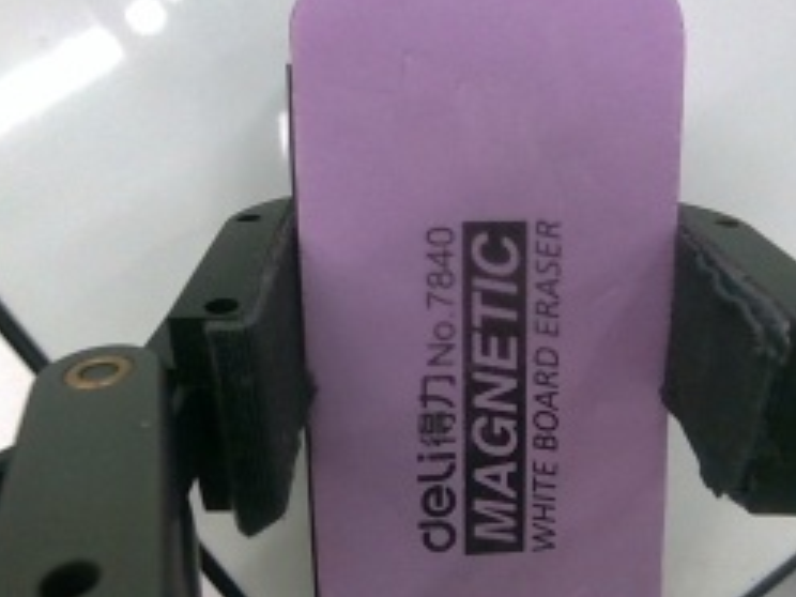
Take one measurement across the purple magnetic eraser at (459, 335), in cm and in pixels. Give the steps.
Physical span ≈ 5.1 cm
Edges: (306, 335), (666, 335)
Span in the image = 666 − 306 = 360 px
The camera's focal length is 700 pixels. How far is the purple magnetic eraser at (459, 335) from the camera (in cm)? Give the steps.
Depth = focal length × physical span ÷ span in the image = 700 × 5.1 ÷ 360 = 9.9 cm
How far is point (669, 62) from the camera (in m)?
0.091
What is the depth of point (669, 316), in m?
0.100
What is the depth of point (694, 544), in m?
0.143
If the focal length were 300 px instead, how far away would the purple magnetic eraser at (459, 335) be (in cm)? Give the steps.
Depth = focal length × physical span ÷ span in the image = 300 × 5.1 ÷ 360 = 4.2 cm
